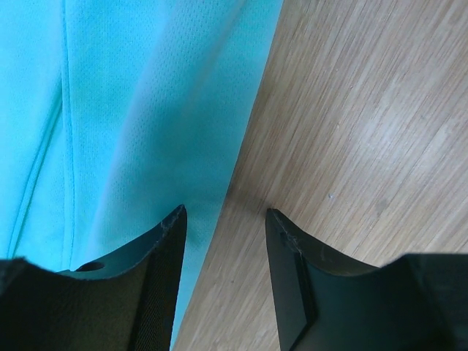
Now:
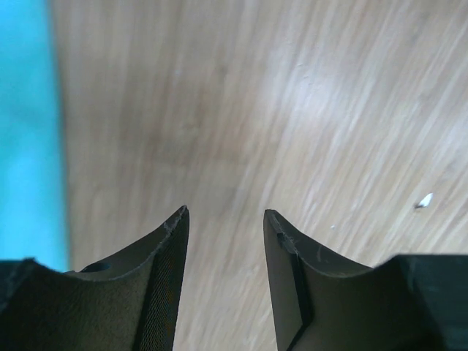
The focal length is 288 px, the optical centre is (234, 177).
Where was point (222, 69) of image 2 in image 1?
[384, 202]
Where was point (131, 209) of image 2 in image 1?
[245, 305]
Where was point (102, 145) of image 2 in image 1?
[235, 244]
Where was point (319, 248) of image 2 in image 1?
on the gripper
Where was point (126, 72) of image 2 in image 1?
[280, 187]
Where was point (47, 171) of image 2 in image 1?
hidden
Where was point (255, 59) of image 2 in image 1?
[426, 200]
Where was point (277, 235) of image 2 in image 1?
on the gripper
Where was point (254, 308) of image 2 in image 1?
out of view
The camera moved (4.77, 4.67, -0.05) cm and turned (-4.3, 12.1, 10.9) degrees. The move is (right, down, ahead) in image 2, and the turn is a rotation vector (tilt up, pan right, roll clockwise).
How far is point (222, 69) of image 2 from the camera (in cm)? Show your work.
Match in image 1: (384, 202)
Lens distortion: small
Without the rotation = (384, 202) rotated by (4.3, -12.1, -10.9) degrees = (313, 158)
Parallax in x = 313 - 222 = 91 px
Pixels from centre = 313 - 234 = 79 px
Depth = (focal length * move right - pixels from centre * move ahead) / parallax = (288 * 4.77 - 79 * (-0.05)) / 91 = (1373.76 - (-3.95)) / 91 = 1377.71 / 91 = 15.1 cm
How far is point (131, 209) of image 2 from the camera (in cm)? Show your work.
Match in image 1: (245, 305)
Lens distortion: small
Without the rotation = (245, 305) rotated by (4.3, -12.1, -10.9) degrees = (206, 282)
Parallax in x = 206 - 131 = 75 px
Pixels from centre = 206 - 234 = -28 px
Depth = (focal length * move right - pixels from centre * move ahead) / parallax = (288 * 4.77 - (-28) * (-0.05)) / 75 = (1373.76 - 1.4) / 75 = 1372.36 / 75 = 18.3 cm
